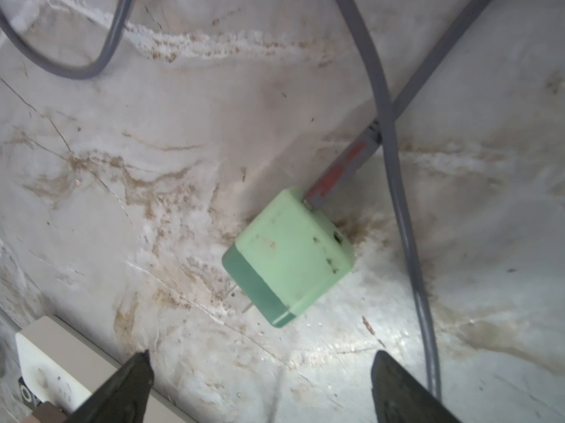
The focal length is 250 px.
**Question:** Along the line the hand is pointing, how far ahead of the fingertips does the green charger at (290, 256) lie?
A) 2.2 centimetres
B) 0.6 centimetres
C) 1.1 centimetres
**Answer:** A

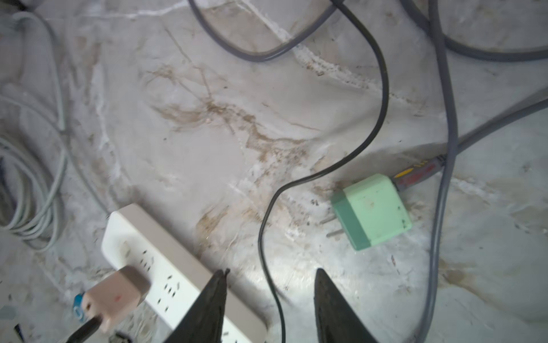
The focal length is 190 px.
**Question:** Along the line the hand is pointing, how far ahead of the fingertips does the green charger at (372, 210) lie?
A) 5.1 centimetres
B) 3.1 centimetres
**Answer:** A

